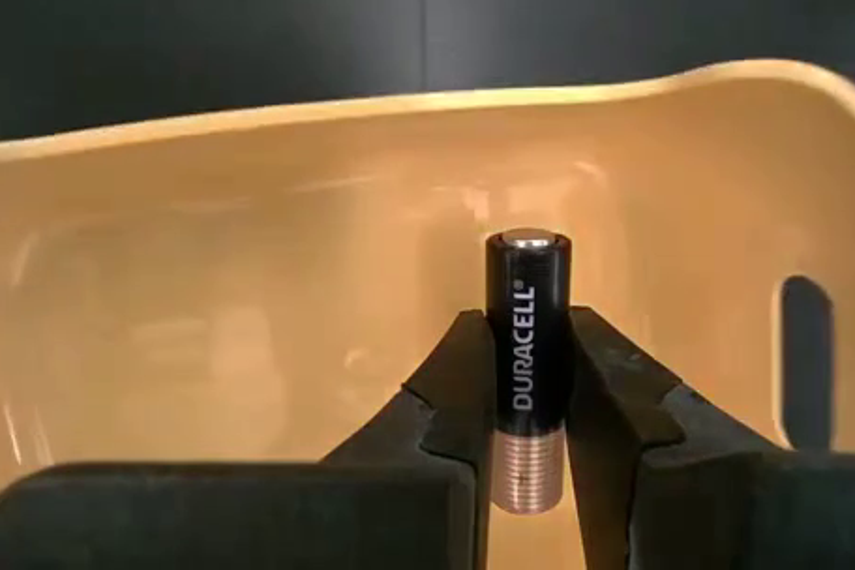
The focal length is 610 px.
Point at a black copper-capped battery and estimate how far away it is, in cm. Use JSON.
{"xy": [525, 250], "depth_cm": 8.8}
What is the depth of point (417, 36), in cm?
12.5
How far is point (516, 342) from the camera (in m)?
0.091
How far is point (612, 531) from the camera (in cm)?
6.9
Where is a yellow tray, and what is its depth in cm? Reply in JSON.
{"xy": [158, 289], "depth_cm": 11.7}
